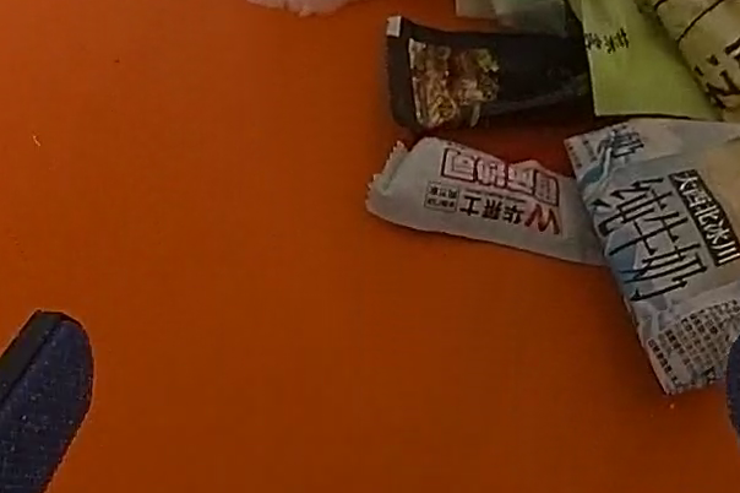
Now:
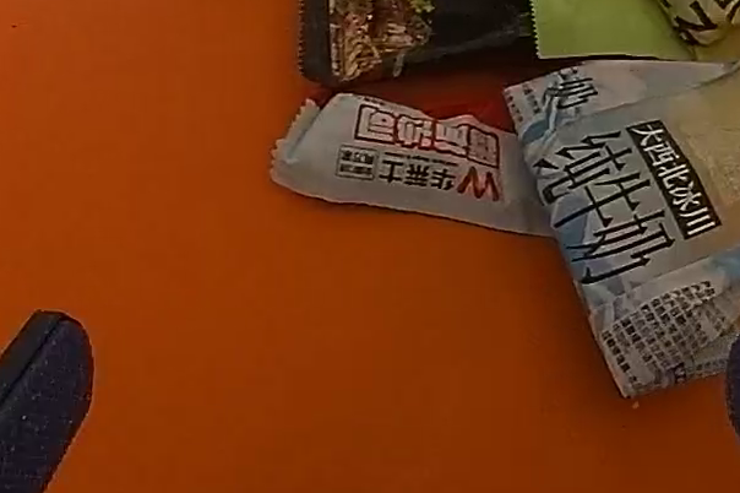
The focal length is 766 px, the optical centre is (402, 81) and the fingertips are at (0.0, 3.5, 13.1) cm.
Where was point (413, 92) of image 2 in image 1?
[488, 139]
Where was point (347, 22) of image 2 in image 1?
[427, 77]
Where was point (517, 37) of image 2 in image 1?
[575, 96]
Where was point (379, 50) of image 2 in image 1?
[457, 103]
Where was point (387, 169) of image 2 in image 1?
[467, 204]
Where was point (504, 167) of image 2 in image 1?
[563, 205]
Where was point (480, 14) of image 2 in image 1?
[537, 73]
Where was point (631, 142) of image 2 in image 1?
[671, 186]
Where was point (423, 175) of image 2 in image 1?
[497, 210]
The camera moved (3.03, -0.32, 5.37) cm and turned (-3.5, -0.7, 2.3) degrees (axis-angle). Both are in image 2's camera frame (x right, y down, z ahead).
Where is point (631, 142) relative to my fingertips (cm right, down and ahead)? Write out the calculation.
Match in image 1: (671, 186)
Lens distortion: too large to triangulate
Estimated depth ≈ 21.0 cm
Right of the camera ≈ 6.5 cm
Down from the camera ≈ 1.7 cm
From the fingertips = (right, down, depth) - fingertips = (6.5, 1.7, 21.0) - (0.0, 3.5, 13.1) = (6.5, -1.8, 7.9) cm
Between the fingers? no
